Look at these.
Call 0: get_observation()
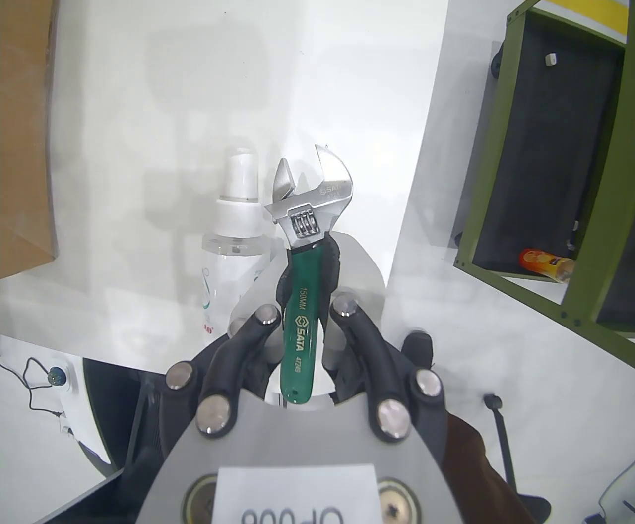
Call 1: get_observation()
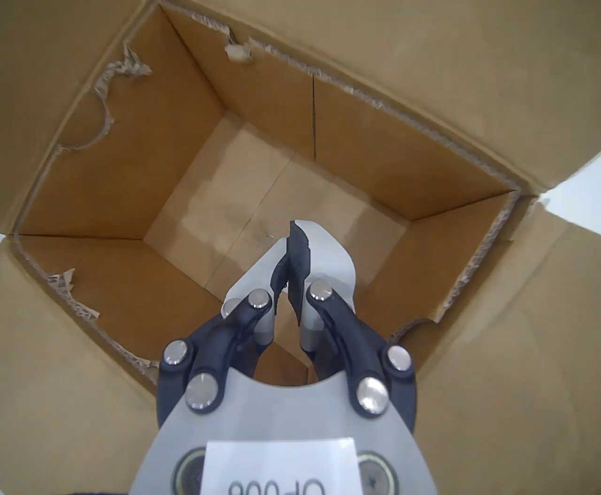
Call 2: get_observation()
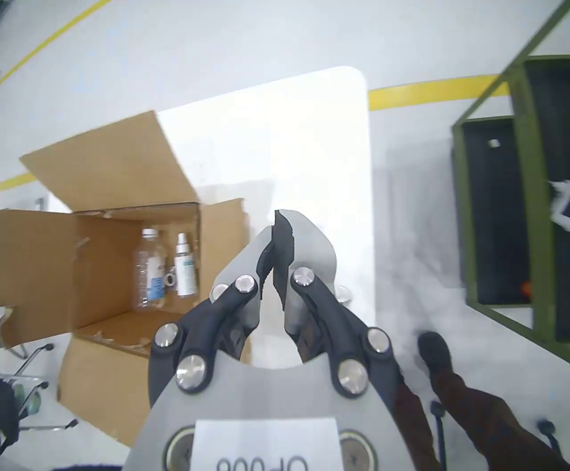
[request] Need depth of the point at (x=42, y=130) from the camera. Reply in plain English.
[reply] The point at (x=42, y=130) sits 1.735 m from the camera.
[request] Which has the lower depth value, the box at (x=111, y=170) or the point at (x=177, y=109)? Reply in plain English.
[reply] Looking at the box at (x=111, y=170) and the point at (x=177, y=109), the camera sits closer to the box at (x=111, y=170).
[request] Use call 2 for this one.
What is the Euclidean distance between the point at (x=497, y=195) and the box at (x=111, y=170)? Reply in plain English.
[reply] A string stretched from the point at (x=497, y=195) to the box at (x=111, y=170) would measure 1.083 m.
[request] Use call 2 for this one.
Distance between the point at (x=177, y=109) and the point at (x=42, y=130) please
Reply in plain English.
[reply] The point at (x=42, y=130) lies at a distance from the point at (x=177, y=109) of about 2.240 m.
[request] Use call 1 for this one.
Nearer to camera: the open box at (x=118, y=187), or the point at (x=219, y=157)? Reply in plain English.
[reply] Between the open box at (x=118, y=187) and the point at (x=219, y=157), the one that comes first in depth is the open box at (x=118, y=187).
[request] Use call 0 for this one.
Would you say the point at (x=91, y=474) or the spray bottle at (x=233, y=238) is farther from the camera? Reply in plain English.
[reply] Comparing the point at (x=91, y=474) with the spray bottle at (x=233, y=238), the object at greater depth is the point at (x=91, y=474).
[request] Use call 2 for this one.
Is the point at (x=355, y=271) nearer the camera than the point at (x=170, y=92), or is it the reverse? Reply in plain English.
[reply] Looking at the point at (x=355, y=271) and the point at (x=170, y=92), what sits nearer the lens is the point at (x=355, y=271).
